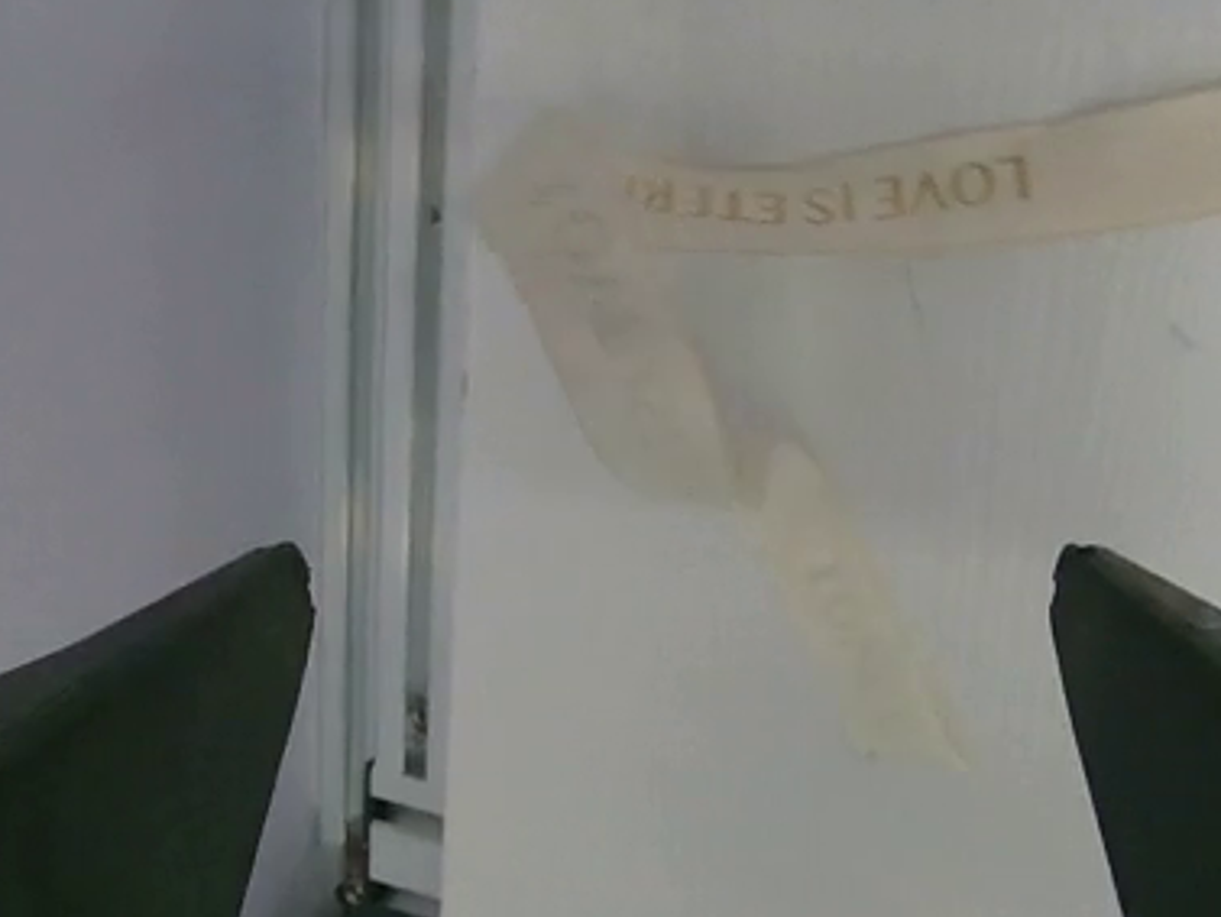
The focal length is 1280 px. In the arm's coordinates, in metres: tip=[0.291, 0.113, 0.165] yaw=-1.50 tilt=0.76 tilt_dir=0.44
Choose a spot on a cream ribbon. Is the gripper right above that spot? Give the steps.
Cream ribbon: pixel (578, 215)
Spot straight below the gripper: (911, 382)
Error right in the picture ≈ -0.084 m
Error up in the picture ≈ 0.038 m
Picture right, in the arm's axes = (cos(yaw), sin(yaw)) = (cos(-1.50), sin(-1.50)) = (0.071, -0.997)
Picture up, in the arm's axes = (-sin(yaw), cos(yaw)) = (0.997, 0.071)
Move = error right * picture right + error up * picture up = -0.084 * (0.071, -0.997) + 0.038 * (0.997, 0.071) = (0.032, 0.086) m
New position = tip + move = (0.291, 0.113) + (0.032, 0.086) = (0.323, 0.199) m
Length of the move = sqrt(0.032^2 + 0.086^2) = 0.092 m
Lined up (within 0.02 m)? 0.092 >= 0.02, so no
